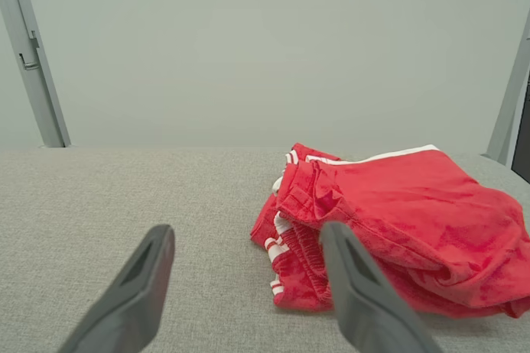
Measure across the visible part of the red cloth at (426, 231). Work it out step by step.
Physical size: about 18.5 cm
Opposite edges: (253, 228), (526, 233)
Size in the image = sqrt((526 - 253)^2 + (233 - 228)^2) = 273 px
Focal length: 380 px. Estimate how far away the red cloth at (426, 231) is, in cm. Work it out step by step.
Depth = focal length * physical size / size in the image = 380 * 18.5 / 273 = 25.8 cm
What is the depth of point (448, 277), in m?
0.21
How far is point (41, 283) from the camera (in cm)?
28.6
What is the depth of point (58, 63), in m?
0.76
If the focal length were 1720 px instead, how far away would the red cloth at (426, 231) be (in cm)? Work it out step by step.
Depth = focal length * physical size / size in the image = 1720 * 18.5 / 273 = 116.6 cm
